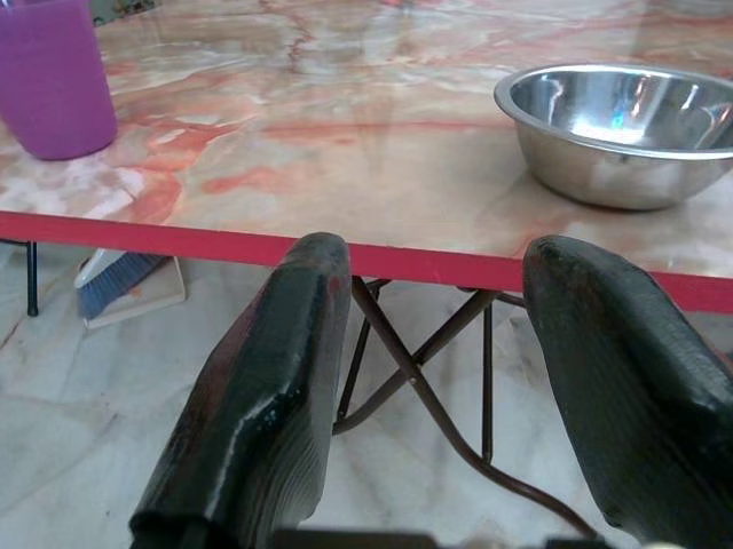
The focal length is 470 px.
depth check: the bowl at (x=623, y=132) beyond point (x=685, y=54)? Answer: No.
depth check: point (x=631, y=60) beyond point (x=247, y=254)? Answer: Yes.
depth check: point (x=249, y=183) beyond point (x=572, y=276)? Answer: Yes.
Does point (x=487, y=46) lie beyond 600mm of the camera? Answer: No.
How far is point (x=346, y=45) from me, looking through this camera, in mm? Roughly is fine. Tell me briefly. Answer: The estimated depth of point (x=346, y=45) from the camera is 490mm.
